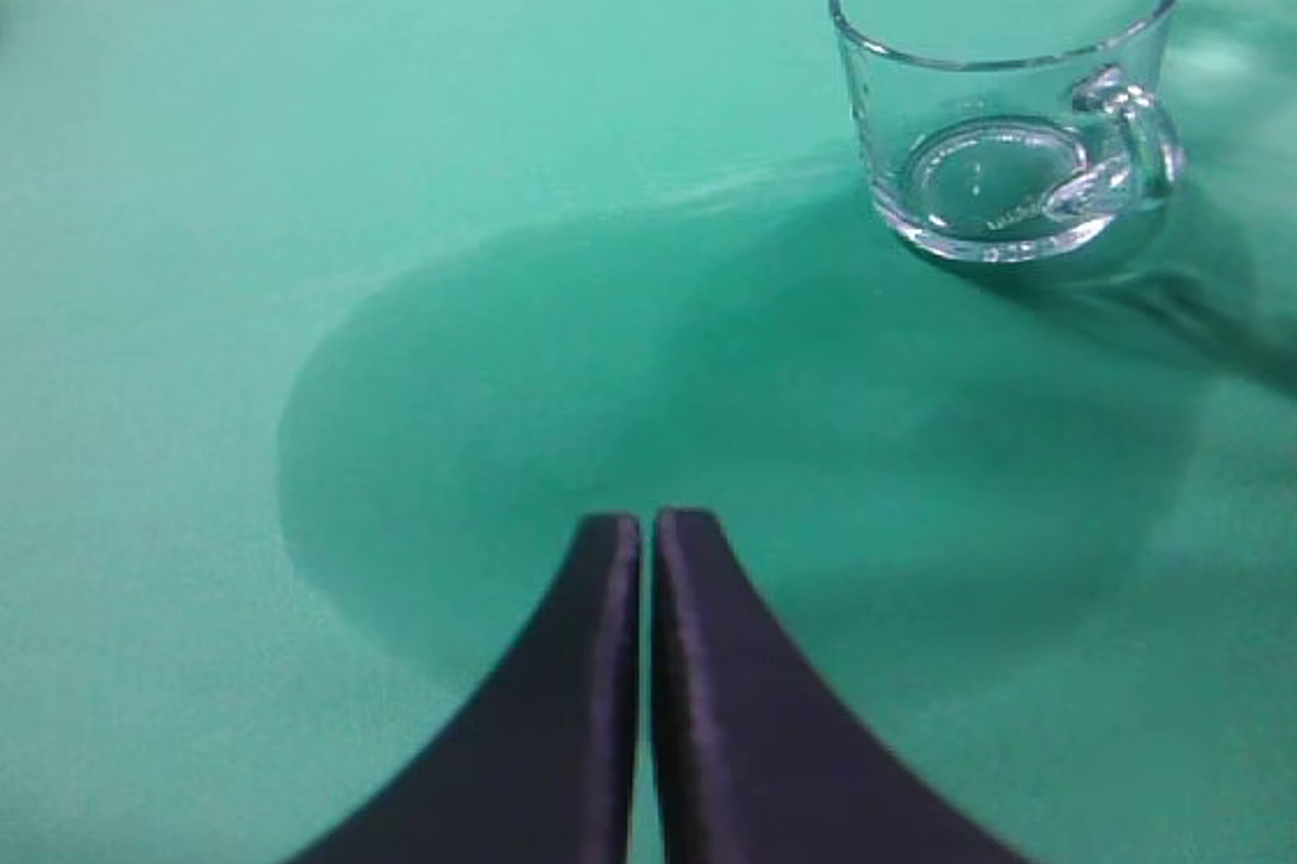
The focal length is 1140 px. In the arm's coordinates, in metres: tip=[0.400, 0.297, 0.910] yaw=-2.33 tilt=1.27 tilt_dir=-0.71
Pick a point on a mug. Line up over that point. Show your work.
Mug: at (1004, 79)
Spot straight below the gripper: below the image
Error right in the image: about 0.084 m
Error up in the image: about 0.189 m
Image right, in the arm's axes = (cos(yaw), sin(yaw)) = (cos(-2.33), sin(-2.33)) = (-0.688, -0.725)
Image up, in the arm's axes = (-sin(yaw), cos(yaw)) = (0.725, -0.688)
Move = error right * image right + error up * image up = 0.084 * (-0.688, -0.725) + 0.189 * (0.725, -0.688) = (0.079, -0.191) m
Goal = tip + move = (0.400, 0.297) + (0.079, -0.191) = (0.479, 0.106) m
Distance to move = sqrt(0.079^2 + (-0.191)^2) = 0.207 m
Lined up already (within 0.02 m)? 0.207 >= 0.02, so no
